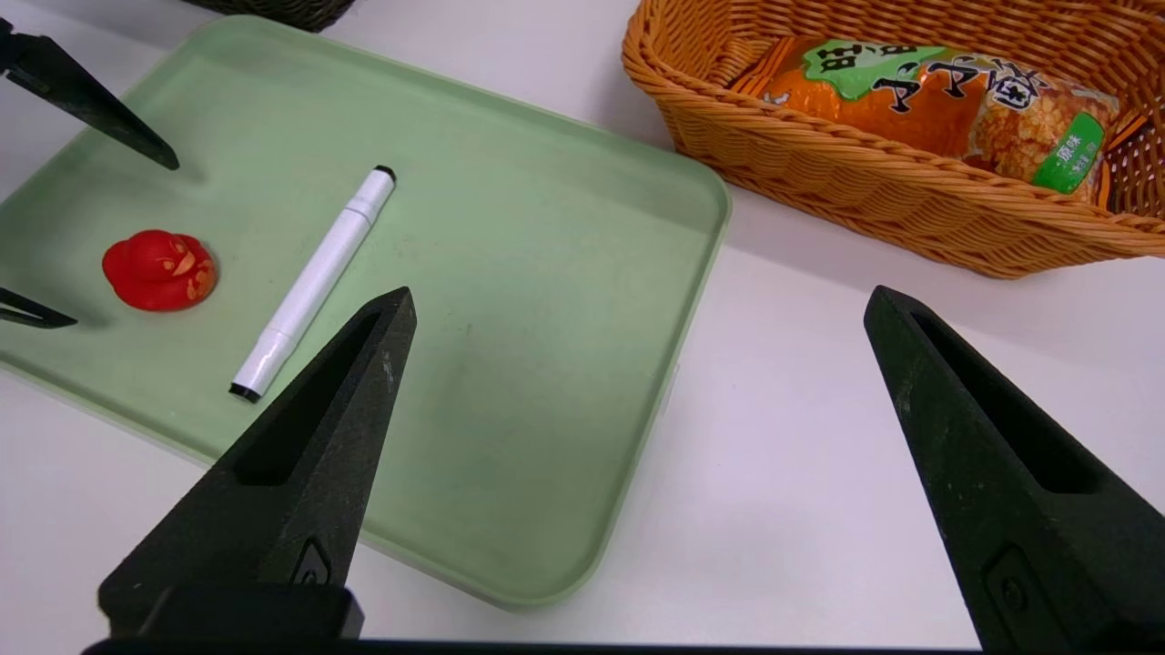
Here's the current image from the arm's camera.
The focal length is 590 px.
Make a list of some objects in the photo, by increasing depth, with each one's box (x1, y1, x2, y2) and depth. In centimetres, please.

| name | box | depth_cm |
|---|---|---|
| red rubber duck | [102, 230, 217, 312] | 28.7 |
| orange snack bag | [732, 37, 1119, 205] | 29.3 |
| white marker pen | [229, 166, 396, 403] | 31.2 |
| green tray | [0, 17, 730, 604] | 33.7 |
| brown wicker basket | [623, 0, 1165, 278] | 35.9 |

